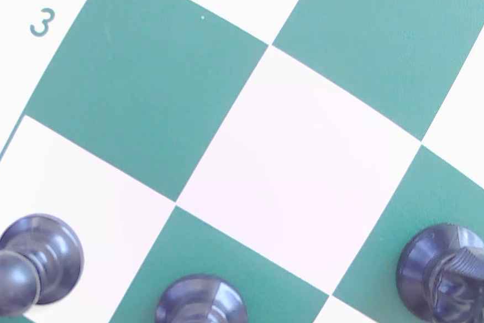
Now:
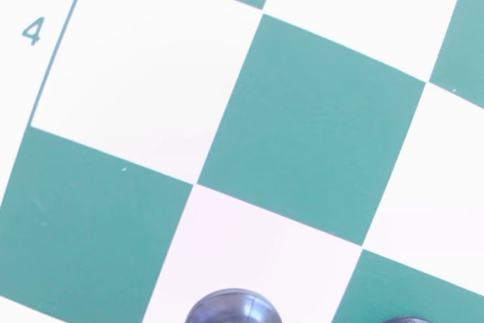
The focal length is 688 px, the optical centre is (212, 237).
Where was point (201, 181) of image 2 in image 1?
[277, 43]
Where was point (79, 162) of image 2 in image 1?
[159, 4]
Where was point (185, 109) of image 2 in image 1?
out of view
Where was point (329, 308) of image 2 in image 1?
[380, 198]
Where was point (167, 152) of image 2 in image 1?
[249, 11]
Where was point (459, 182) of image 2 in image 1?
out of view
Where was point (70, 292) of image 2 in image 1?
[119, 132]
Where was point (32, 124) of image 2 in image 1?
out of view
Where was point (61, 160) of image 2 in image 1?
out of view
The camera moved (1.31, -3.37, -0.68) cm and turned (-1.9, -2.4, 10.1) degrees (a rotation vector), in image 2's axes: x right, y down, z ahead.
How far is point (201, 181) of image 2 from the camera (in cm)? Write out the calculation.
Same point in image 1: (277, 43)
Lens distortion: too large to triangulate
Depth by eye ≈ 13.6 cm
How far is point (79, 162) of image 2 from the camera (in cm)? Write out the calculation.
Same point in image 1: (159, 4)
Lens distortion: too large to triangulate
Depth by eye ≈ 13.5 cm
